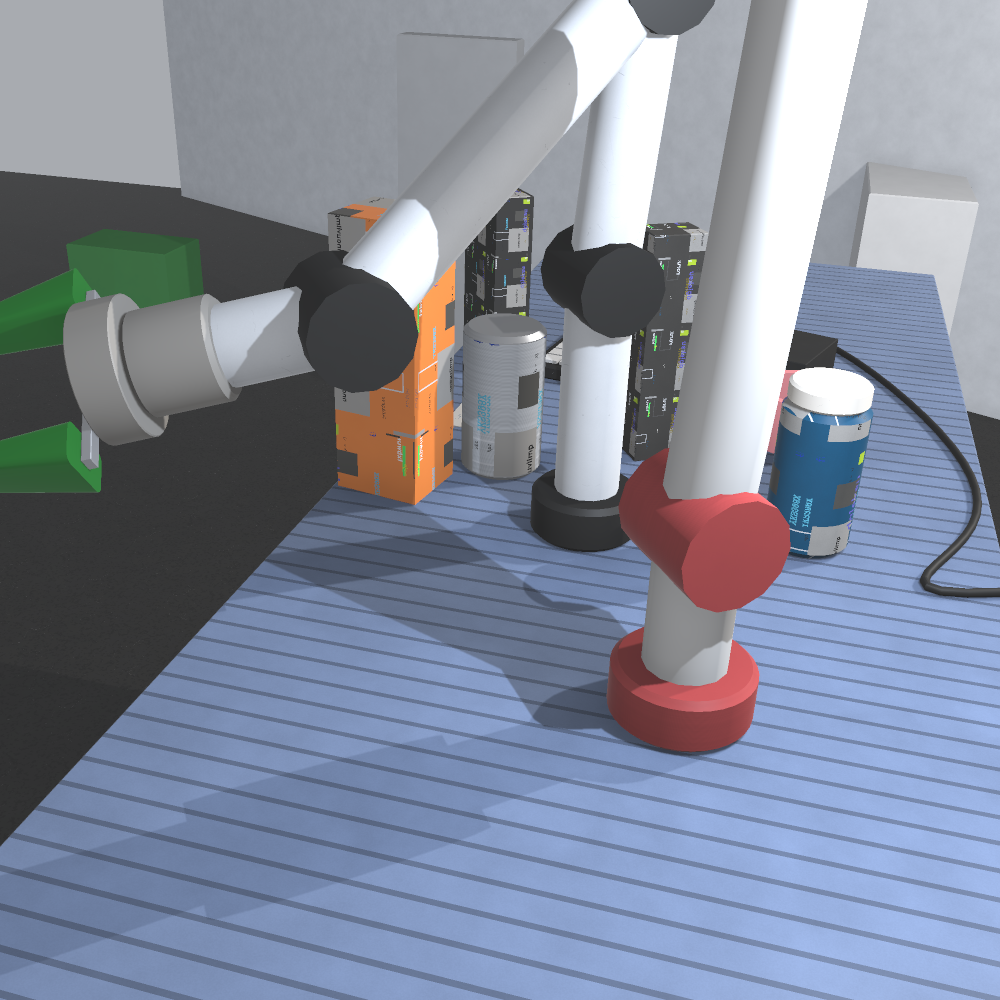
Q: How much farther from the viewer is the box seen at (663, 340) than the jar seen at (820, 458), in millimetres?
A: Approx. 135 mm.
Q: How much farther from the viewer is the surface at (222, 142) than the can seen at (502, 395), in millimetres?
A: Approx. 4566 mm.
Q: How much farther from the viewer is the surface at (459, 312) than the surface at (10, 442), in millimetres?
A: Approx. 2574 mm.
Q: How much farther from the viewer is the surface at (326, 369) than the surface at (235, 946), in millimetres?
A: Approx. 101 mm.
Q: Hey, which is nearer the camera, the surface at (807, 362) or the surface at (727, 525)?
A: The surface at (727, 525).
